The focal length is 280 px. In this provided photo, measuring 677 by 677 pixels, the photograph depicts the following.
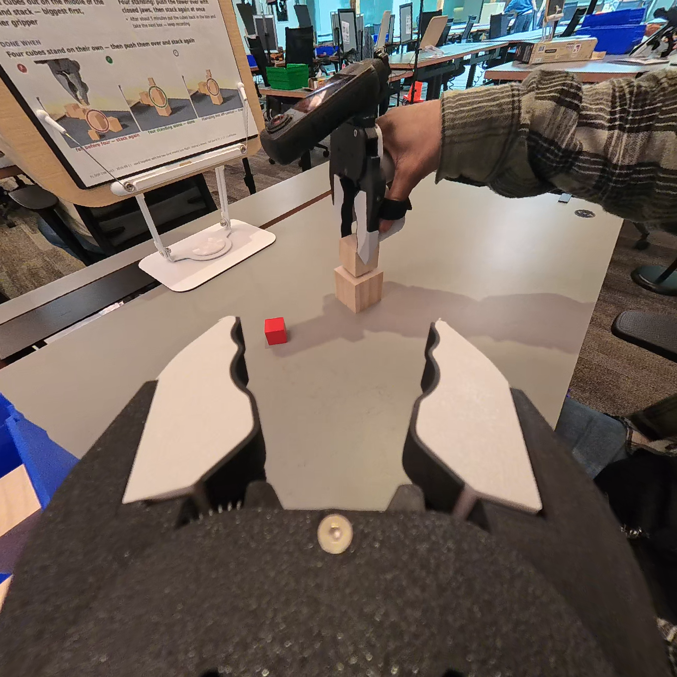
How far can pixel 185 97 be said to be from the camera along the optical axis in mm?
400

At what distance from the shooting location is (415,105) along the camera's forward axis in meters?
0.271

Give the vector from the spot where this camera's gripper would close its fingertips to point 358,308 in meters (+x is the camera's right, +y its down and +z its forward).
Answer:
(0.030, -0.034, 0.268)

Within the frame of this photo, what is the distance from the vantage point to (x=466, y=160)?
10.46 inches

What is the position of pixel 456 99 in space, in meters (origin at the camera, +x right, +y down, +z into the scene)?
(0.105, -0.212, 0.252)

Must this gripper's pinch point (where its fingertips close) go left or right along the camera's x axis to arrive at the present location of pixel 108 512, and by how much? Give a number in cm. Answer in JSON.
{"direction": "left", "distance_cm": 4.4}

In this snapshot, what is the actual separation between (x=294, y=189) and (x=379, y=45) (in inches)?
103.98

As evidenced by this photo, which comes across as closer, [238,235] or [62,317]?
[62,317]

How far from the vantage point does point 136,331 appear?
412 mm

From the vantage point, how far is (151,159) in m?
0.392

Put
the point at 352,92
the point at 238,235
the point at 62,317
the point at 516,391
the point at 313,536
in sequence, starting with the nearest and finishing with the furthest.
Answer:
the point at 313,536
the point at 516,391
the point at 352,92
the point at 62,317
the point at 238,235

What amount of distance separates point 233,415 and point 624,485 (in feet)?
1.426

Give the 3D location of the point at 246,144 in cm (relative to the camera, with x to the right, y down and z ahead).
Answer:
(-15.2, -32.0, 46.9)

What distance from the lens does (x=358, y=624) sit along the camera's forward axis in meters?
0.040

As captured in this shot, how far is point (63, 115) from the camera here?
1.052ft

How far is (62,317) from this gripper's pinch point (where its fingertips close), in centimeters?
52.4

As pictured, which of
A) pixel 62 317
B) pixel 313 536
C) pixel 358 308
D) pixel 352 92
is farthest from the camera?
pixel 62 317

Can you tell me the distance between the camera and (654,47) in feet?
4.500

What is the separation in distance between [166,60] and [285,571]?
22.14 inches

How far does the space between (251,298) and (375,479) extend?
0.322 m

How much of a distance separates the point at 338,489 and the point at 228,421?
0.717 feet

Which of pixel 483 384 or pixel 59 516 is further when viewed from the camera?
pixel 483 384

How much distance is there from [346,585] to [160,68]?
1.838 ft

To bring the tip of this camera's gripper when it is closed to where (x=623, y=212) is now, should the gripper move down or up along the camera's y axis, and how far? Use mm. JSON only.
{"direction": "up", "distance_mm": 112}

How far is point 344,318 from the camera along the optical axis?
40.9 cm

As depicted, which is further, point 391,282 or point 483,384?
point 391,282

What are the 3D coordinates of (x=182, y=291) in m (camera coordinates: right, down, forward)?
(-0.259, -0.078, 0.472)
